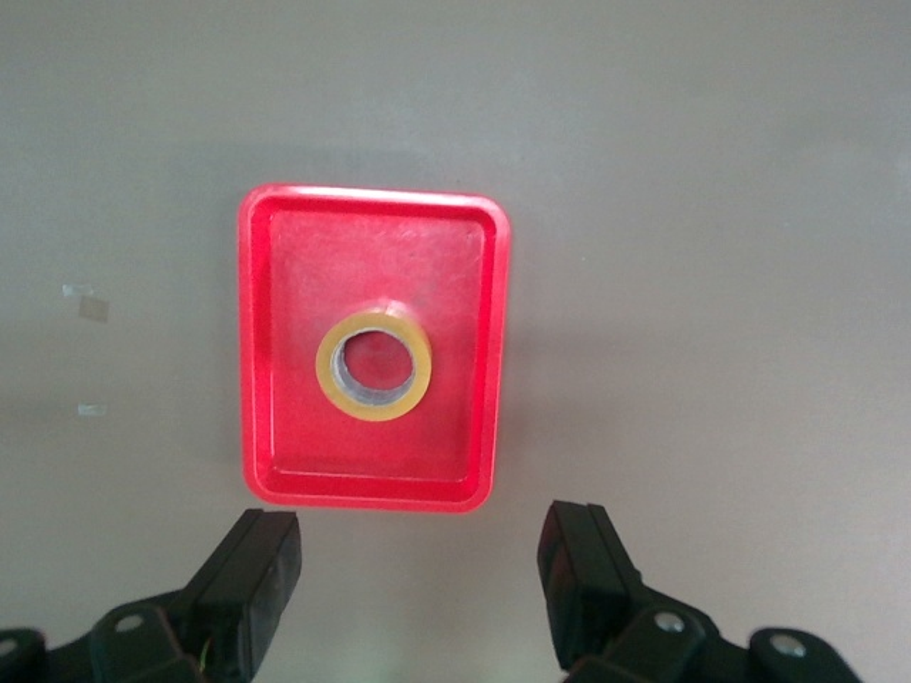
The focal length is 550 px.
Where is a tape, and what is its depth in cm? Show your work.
Pixel: (367, 404)
Edge pixels: (316, 364), (430, 364)
Span in the image = 430 − 316 = 114 px
True span ≈ 11.2 cm
Depth = focal length × true span / span in the image = 550 × 11.2 / 114 = 54.0 cm
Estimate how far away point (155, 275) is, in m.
0.57
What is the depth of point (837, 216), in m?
0.56
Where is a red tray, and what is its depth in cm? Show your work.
Pixel: (375, 288)
Edge pixels: (362, 507), (376, 190)
Span in the image = √((376 − 362)² + (507 − 190)²) = 317 px
True span ≈ 33.1 cm
Depth = focal length × true span / span in the image = 550 × 33.1 / 317 = 57.4 cm
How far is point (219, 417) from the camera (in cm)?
60.2
